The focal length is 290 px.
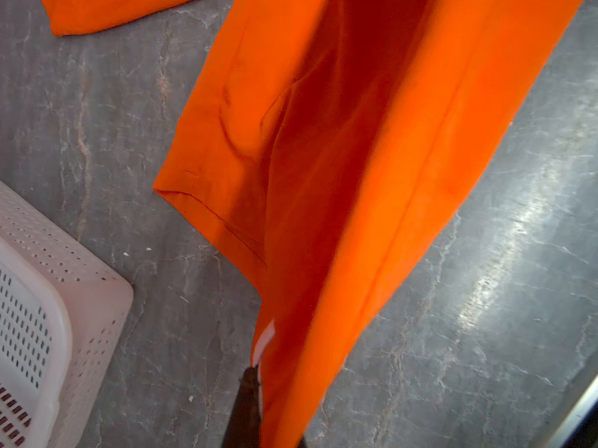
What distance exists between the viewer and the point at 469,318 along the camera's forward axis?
212 mm

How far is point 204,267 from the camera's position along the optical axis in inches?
9.96

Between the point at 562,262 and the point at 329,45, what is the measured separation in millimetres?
197

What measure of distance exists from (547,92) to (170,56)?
27.9cm

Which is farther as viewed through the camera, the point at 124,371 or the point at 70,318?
the point at 124,371

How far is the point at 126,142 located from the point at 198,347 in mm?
197

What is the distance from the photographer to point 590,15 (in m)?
0.187

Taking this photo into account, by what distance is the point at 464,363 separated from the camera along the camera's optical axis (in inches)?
8.43

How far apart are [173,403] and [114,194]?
0.200 meters

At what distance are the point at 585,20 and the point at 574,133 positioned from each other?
0.060 m

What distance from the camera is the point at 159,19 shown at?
247 mm

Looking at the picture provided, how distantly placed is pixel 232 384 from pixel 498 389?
0.644ft

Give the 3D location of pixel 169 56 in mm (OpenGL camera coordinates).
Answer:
(-118, 143, -247)

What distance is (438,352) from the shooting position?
0.217 meters

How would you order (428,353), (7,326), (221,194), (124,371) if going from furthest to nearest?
(7,326) → (124,371) → (221,194) → (428,353)

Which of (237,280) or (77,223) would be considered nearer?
(237,280)

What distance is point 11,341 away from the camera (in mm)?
314

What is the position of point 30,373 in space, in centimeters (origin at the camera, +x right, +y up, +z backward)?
(-31.6, -16.5, -30.6)

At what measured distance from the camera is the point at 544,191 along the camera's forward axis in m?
0.198

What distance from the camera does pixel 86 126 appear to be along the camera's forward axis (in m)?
0.274

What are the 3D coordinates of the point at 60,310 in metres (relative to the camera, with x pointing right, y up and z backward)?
(-0.146, -0.050, -0.161)

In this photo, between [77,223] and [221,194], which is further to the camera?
[77,223]

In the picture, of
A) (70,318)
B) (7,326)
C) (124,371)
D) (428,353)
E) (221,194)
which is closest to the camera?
(70,318)
